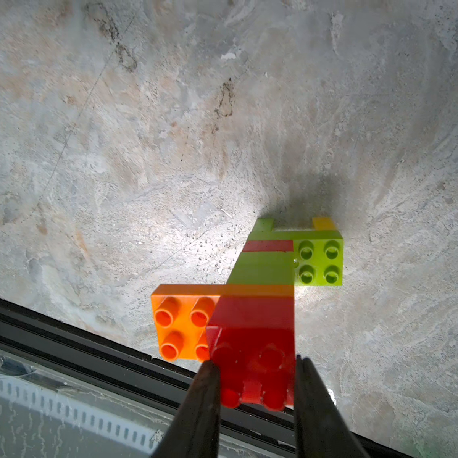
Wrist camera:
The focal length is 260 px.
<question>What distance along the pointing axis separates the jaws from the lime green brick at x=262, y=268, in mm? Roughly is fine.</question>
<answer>50</answer>
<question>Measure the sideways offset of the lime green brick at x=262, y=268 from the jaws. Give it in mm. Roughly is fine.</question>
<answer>right by 4</answer>
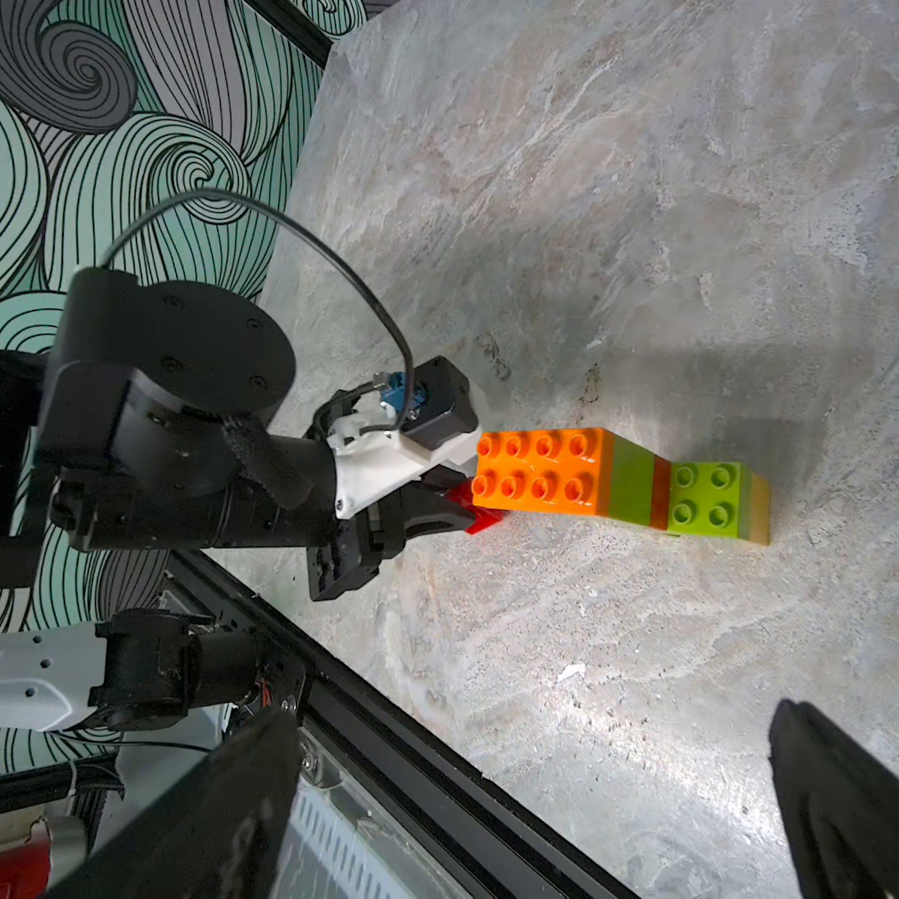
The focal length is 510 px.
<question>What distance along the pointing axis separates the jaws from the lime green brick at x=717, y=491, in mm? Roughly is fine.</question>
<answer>130</answer>
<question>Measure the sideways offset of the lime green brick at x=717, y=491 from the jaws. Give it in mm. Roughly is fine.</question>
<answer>right by 84</answer>
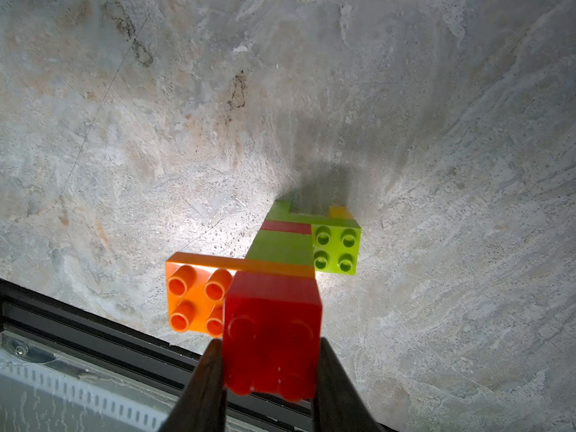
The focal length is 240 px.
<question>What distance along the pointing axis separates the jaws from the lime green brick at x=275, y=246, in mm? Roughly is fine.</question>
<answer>50</answer>
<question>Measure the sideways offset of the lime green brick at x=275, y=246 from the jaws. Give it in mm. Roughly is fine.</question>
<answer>right by 5</answer>
